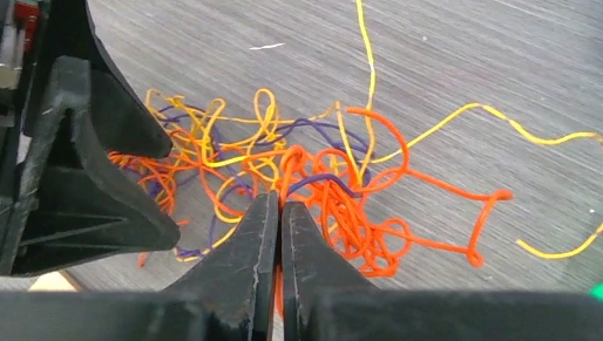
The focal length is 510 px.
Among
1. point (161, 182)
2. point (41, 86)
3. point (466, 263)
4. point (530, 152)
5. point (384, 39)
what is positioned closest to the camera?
point (41, 86)

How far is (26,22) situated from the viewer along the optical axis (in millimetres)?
174

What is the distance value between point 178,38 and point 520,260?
284 mm

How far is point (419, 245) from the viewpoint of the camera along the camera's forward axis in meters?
0.298

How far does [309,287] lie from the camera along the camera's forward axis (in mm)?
83

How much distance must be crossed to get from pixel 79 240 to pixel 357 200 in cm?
16.1

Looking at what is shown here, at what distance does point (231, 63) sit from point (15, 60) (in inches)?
8.63

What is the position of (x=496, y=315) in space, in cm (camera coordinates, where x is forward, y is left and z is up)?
(3.5, -1.3, -1.0)

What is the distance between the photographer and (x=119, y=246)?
0.770ft

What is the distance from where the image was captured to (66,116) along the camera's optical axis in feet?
0.523

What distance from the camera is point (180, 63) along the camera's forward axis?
377 millimetres

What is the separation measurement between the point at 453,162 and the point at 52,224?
0.226m

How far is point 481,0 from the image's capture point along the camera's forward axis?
0.362m

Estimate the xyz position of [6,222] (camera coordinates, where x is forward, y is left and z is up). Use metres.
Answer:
(0.182, 0.108, -0.019)

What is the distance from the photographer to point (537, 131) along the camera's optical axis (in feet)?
1.036

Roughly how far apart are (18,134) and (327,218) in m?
0.176

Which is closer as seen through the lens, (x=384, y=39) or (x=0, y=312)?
(x=0, y=312)

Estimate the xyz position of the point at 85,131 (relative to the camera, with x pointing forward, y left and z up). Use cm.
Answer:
(16.8, 7.3, 1.3)

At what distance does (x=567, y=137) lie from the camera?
1.022ft

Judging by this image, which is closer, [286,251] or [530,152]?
[286,251]

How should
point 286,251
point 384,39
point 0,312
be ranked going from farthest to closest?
1. point 384,39
2. point 286,251
3. point 0,312

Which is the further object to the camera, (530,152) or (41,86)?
(530,152)

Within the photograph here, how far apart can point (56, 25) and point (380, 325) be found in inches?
8.91
